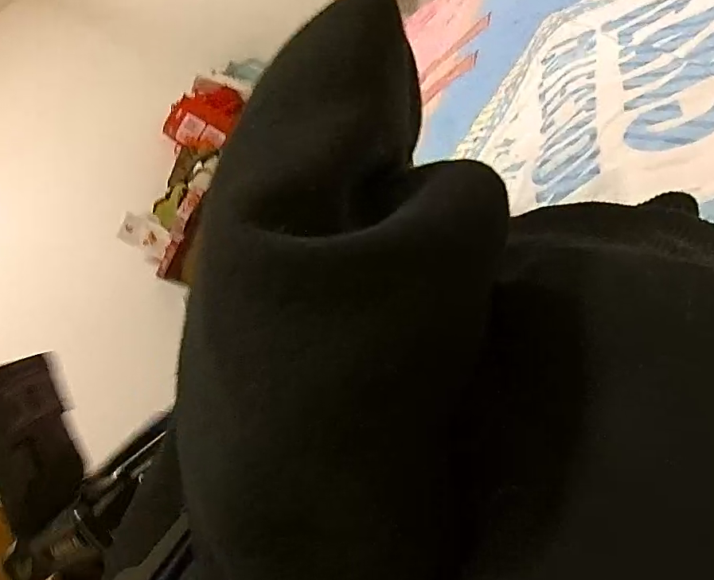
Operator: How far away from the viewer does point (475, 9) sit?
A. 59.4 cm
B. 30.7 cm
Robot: A
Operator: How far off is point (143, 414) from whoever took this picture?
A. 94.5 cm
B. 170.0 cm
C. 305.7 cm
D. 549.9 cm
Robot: B
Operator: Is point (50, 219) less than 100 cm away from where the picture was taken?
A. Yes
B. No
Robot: B
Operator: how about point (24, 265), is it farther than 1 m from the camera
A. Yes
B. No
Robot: A
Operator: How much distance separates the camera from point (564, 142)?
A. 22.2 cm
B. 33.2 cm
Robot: A
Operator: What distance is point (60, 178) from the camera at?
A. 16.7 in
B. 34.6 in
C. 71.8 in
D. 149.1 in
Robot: C
